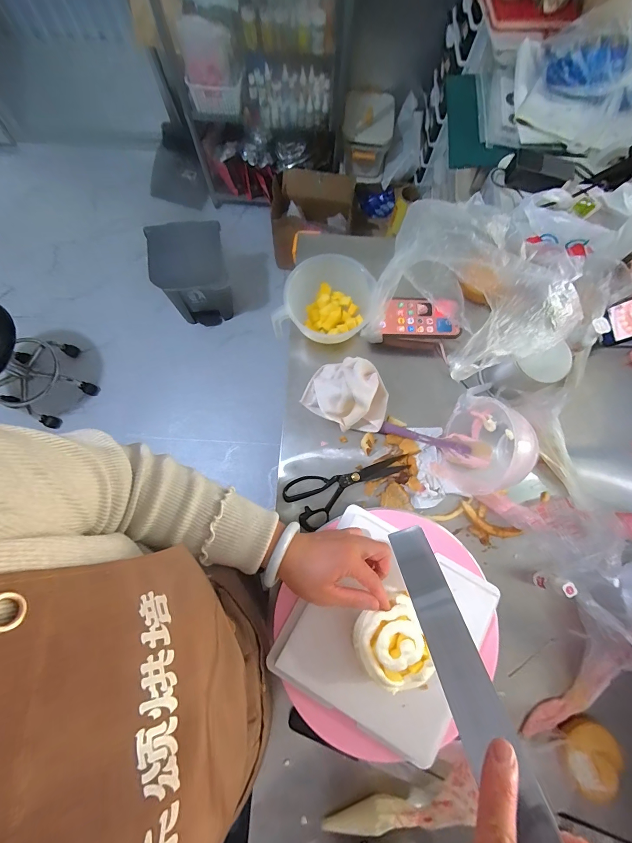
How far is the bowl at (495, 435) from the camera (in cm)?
57.2
